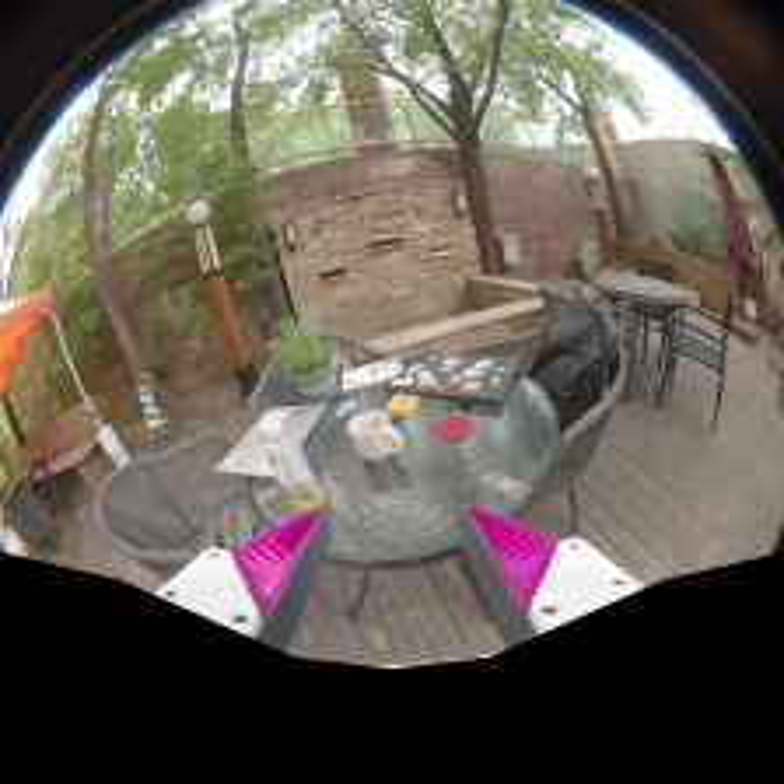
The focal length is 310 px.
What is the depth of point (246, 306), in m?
3.199
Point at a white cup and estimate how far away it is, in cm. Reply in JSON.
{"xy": [372, 435], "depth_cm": 60.6}
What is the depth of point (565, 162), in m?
3.379
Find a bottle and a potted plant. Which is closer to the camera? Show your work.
Bottle: at (288, 467), depth ≈ 52.2 cm
Potted plant: at (299, 351), depth ≈ 91.6 cm
Comparison: 52.2 < 91.6
Closer: bottle
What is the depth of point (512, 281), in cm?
329.1
